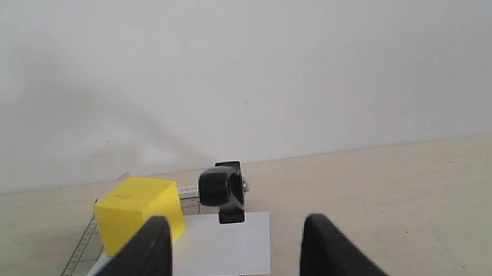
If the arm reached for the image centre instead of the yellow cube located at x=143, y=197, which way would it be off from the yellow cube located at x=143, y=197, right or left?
Right
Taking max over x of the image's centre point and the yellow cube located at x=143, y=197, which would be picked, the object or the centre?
The centre
